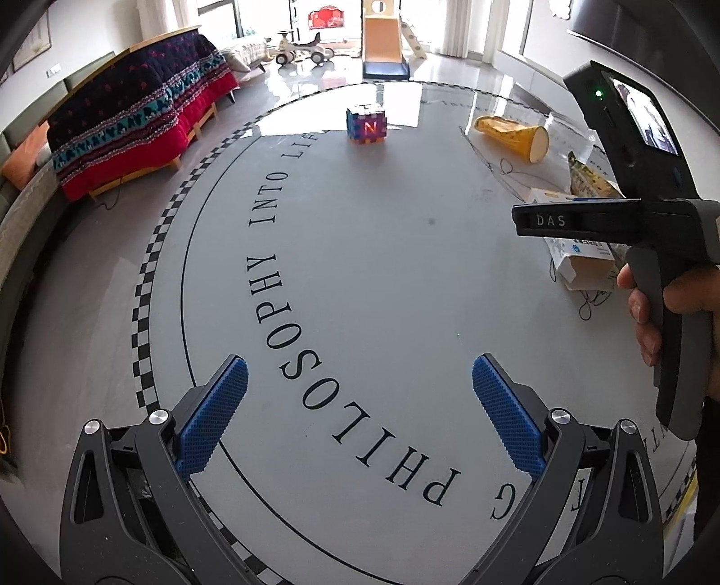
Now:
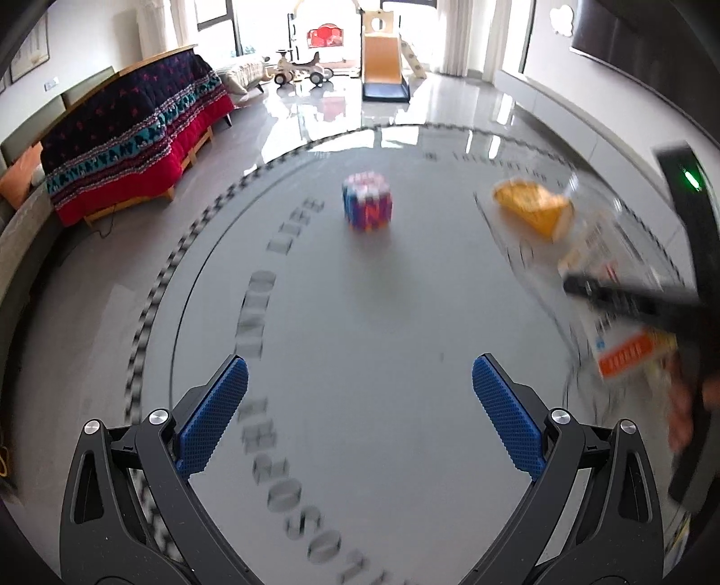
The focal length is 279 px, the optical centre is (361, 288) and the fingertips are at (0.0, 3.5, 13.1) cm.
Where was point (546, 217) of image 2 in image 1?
[522, 137]
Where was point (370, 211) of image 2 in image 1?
[369, 127]
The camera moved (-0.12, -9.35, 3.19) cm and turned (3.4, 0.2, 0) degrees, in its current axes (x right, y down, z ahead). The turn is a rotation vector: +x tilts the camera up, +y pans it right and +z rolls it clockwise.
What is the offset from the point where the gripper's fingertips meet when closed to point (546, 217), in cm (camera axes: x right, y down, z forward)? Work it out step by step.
Match in image 1: (522, 137)
Lens distortion: too large to triangulate
Depth ≈ 24.6 cm
Right of the camera ≈ 20.0 cm
Down from the camera ≈ -7.7 cm
From the fingertips = (right, down, depth) − fingertips = (20.0, -7.7, 24.6) − (0.0, 3.5, 13.1) = (20.0, -11.2, 11.5) cm
Between the fingers? no
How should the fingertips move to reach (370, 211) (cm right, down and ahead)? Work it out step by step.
Match in image 1: (369, 127)
Lens distortion: too large to triangulate
Depth ≈ 25.5 cm
Right of the camera ≈ 0.8 cm
Down from the camera ≈ -7.2 cm
From the fingertips = (right, down, depth) − fingertips = (0.8, -7.2, 25.5) − (0.0, 3.5, 13.1) = (0.8, -10.7, 12.4) cm
Between the fingers? no
